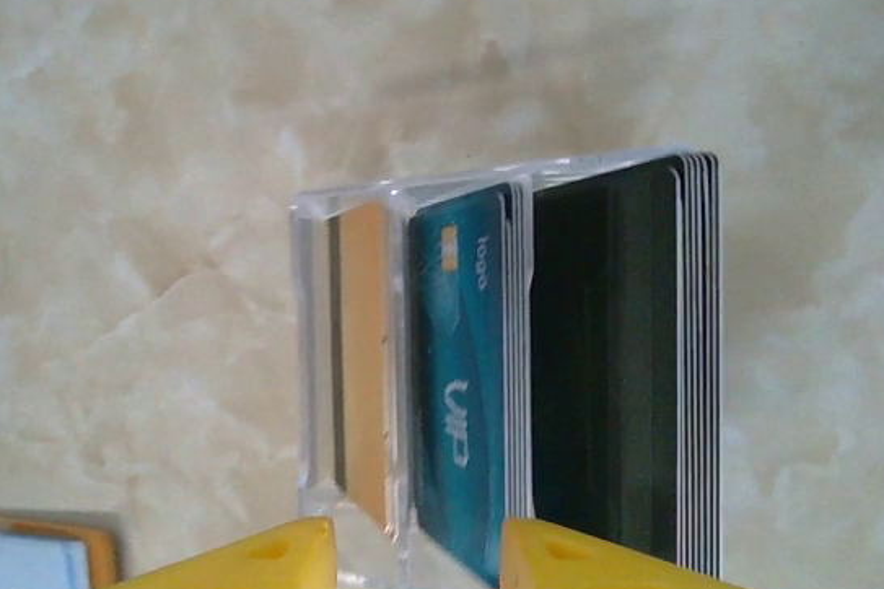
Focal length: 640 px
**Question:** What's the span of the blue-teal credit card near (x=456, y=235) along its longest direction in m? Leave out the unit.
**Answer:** 0.087

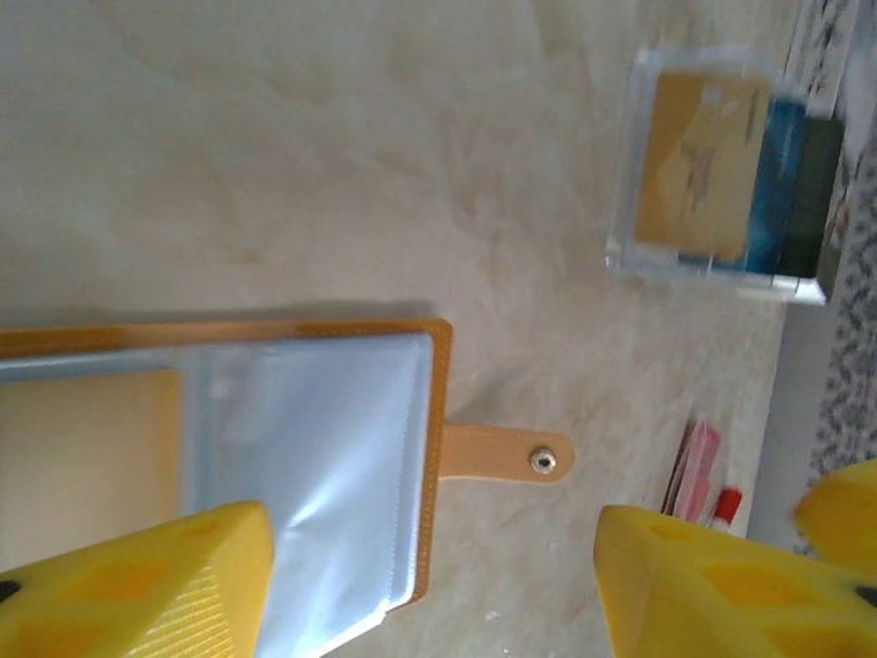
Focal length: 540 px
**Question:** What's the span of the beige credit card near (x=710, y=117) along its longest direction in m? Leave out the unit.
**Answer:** 0.088

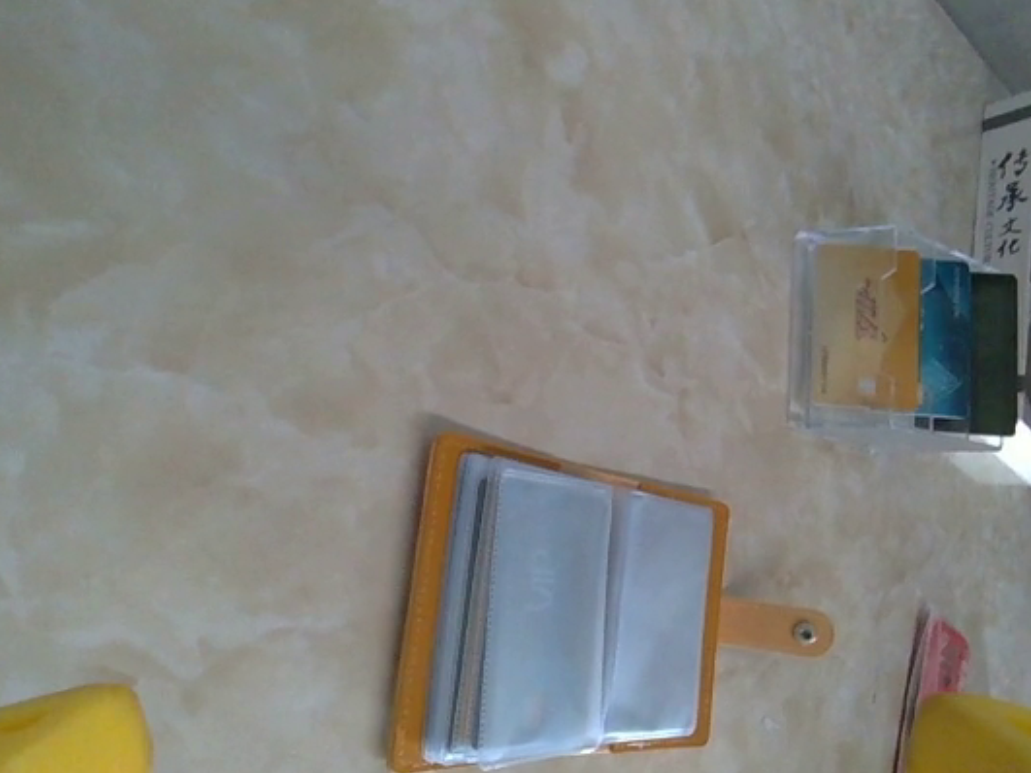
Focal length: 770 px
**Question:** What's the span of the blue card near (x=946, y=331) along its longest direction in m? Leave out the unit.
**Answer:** 0.085

